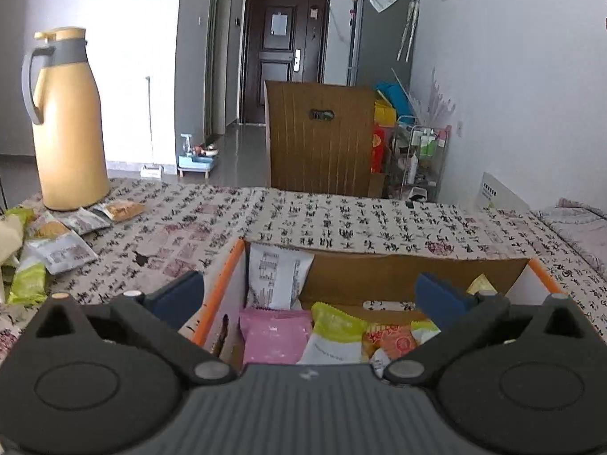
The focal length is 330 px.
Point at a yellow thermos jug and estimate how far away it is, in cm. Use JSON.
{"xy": [63, 107], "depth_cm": 41.4}
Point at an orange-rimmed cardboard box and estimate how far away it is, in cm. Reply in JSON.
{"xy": [342, 280], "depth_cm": 33.5}
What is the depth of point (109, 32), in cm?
220.0
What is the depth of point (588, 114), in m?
0.76
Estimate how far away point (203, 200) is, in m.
0.56
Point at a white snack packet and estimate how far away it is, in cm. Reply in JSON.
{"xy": [276, 270], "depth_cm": 32.4}
